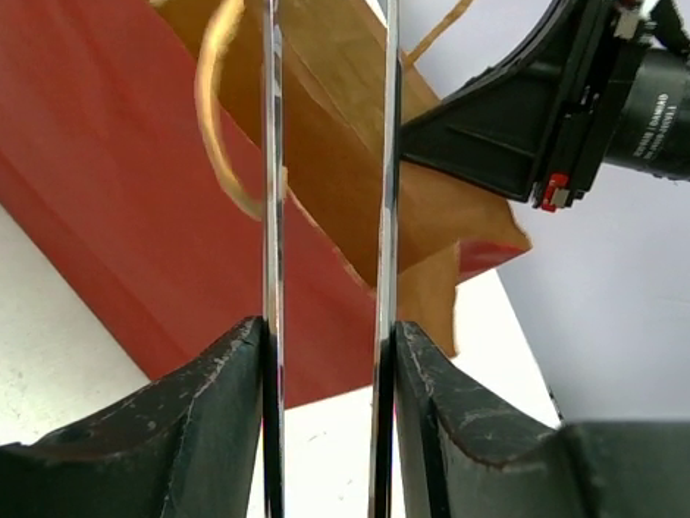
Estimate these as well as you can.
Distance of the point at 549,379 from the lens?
78.1 centimeters.
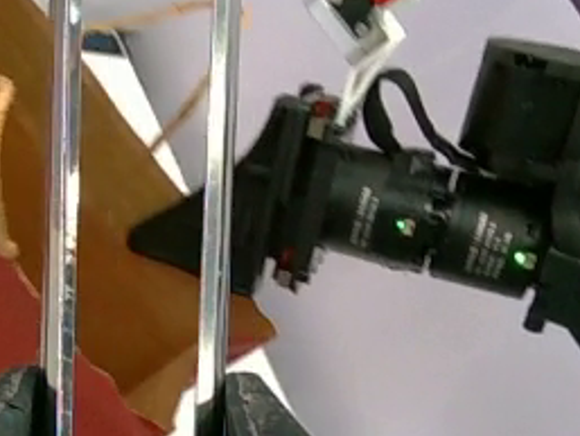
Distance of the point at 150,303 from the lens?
48.9 centimeters.
